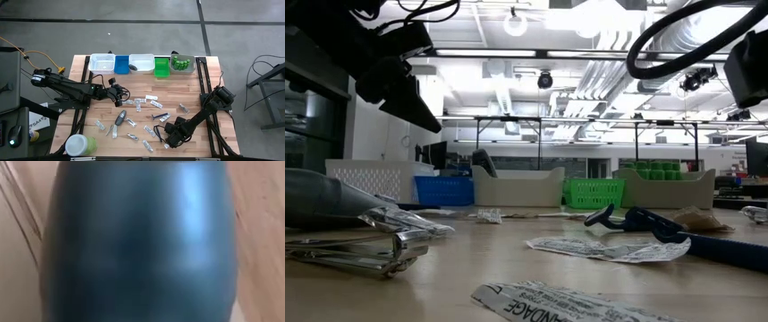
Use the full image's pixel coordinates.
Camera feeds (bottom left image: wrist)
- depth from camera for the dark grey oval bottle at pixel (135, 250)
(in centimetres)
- 6.5 centimetres
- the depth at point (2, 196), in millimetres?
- 98 millimetres
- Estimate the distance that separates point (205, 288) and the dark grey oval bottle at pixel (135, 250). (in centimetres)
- 1.7 centimetres
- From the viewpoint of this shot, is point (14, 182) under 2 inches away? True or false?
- false
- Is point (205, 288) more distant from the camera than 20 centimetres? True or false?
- false
